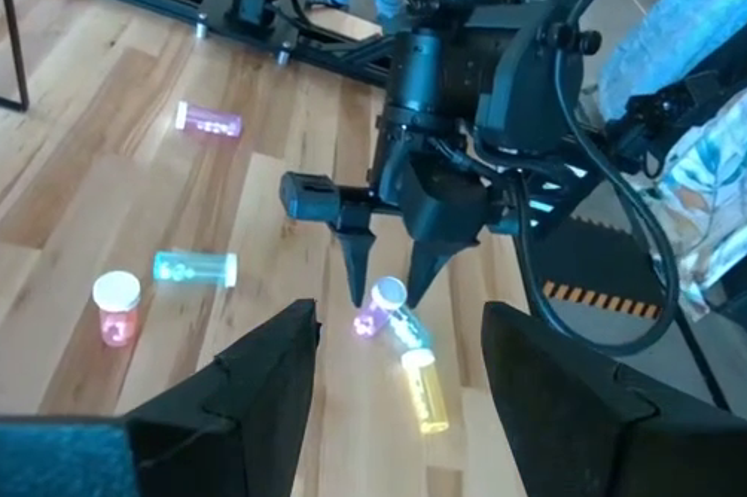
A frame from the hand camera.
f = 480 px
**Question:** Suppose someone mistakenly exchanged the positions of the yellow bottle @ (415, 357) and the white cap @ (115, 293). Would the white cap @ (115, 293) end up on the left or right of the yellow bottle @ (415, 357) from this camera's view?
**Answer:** Right.

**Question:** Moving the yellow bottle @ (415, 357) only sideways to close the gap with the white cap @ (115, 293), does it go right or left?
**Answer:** Left.

